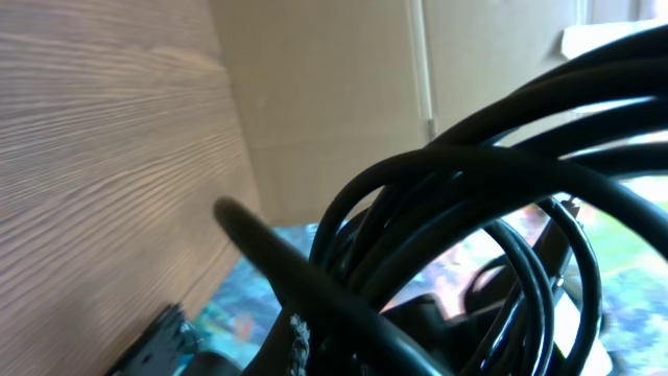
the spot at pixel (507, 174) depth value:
7.6 cm
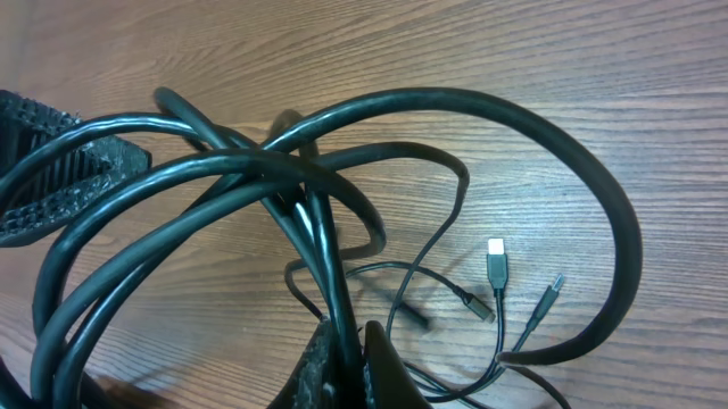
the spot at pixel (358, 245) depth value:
37.0 cm
